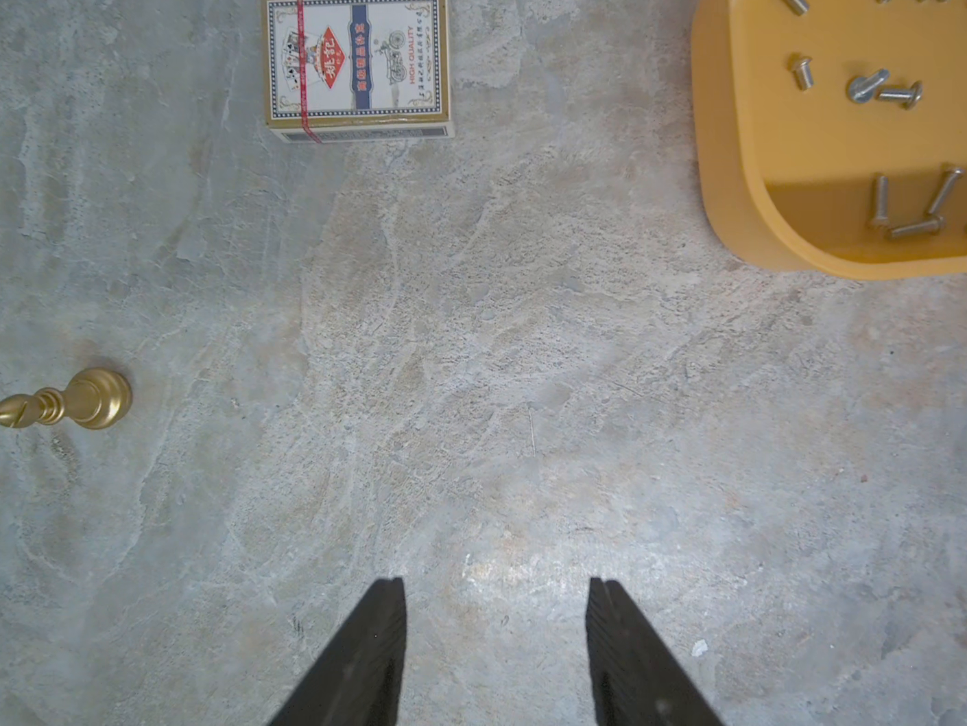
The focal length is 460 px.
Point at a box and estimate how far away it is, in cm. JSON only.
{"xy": [359, 47], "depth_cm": 21.3}
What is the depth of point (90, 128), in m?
0.235
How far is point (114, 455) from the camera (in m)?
0.238
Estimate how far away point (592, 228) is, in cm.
23.1
